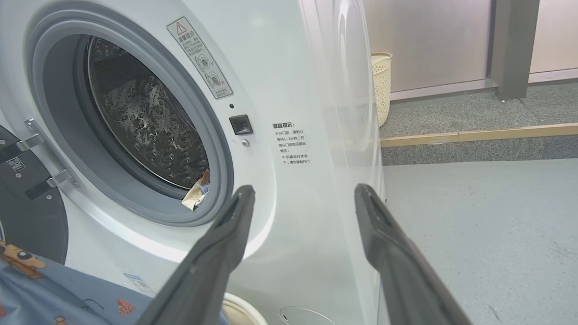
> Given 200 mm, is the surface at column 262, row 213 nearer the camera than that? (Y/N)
N
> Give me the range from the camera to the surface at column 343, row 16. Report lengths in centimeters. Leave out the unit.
31.1
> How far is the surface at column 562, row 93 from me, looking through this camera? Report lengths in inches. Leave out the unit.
33.0
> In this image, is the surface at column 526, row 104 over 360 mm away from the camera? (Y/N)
Y
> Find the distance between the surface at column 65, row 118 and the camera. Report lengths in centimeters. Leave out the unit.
42.3
